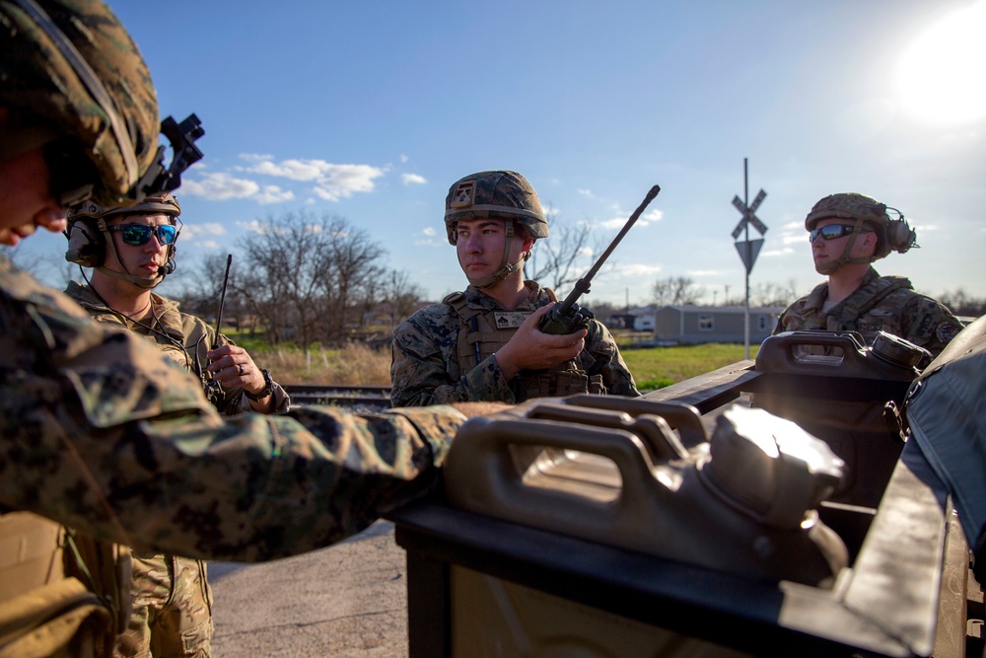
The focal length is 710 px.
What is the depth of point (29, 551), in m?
0.815
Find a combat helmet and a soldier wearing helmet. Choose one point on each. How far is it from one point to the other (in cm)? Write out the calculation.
Combat helmet: pixel (496, 206), depth ≈ 150.5 cm
Soldier wearing helmet: pixel (497, 313), depth ≈ 156.9 cm
Gap across the image ≈ 22.6 cm
Depth gap = 156.9 - 150.5 = 6.4 cm
Straight-line distance = √(gap across the image² + depth gap²) = √(22.6² + 6.4²) = 23.5 cm
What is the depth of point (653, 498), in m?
0.666
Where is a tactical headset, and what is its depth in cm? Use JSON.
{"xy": [100, 237], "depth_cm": 148.6}
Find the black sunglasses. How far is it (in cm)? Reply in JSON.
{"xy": [145, 233], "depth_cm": 149.7}
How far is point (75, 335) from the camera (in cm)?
68.6
